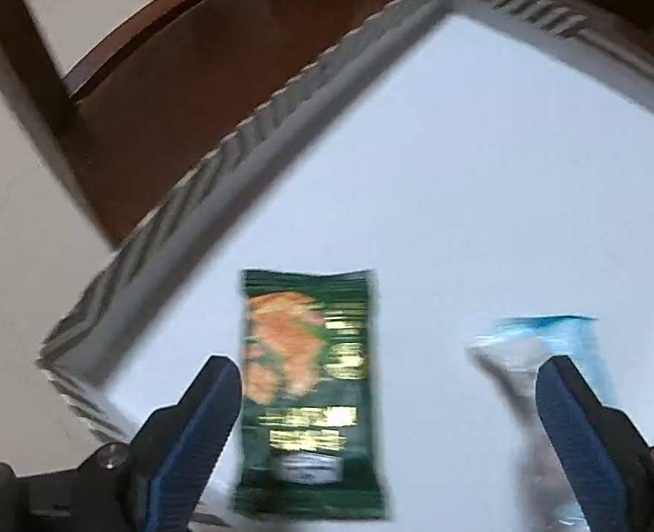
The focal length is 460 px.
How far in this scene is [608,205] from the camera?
0.206 meters

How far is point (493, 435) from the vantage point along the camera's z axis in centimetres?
15.9

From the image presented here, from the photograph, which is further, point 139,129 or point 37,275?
point 37,275

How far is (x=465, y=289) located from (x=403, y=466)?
0.078 meters

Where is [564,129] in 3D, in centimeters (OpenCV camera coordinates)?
(13.5, -7.8, 22.9)

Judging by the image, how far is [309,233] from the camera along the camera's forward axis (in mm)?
200

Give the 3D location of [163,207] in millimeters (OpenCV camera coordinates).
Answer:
(-62, -21, 165)

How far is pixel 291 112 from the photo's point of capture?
0.204 meters

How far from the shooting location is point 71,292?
68.0 centimetres

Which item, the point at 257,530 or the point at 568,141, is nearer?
the point at 257,530

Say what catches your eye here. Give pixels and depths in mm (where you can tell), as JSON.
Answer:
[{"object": "white tray", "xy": [469, 143], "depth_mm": 224}, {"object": "blurred blue-and-clear packet", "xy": [534, 353]}, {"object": "dark green packet", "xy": [309, 397], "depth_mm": 157}]

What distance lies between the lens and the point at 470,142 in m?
0.224

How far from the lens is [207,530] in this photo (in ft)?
0.386

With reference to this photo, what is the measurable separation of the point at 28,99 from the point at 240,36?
0.468ft

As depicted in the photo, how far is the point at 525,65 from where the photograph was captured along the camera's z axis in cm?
25.3

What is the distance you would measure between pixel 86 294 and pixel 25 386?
2.135 ft

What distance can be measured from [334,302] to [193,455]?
9.7cm

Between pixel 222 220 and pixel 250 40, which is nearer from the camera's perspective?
pixel 222 220
